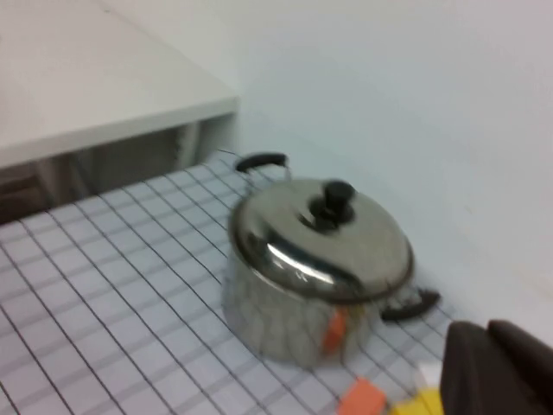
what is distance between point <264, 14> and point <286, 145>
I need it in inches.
roughly 8.8in
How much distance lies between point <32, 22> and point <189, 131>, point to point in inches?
roughly 16.3in
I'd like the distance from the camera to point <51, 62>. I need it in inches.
roughly 38.2in
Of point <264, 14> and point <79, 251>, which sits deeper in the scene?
point <264, 14>
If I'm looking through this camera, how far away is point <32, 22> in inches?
roughly 43.0in
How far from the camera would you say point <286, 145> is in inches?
roughly 37.0in
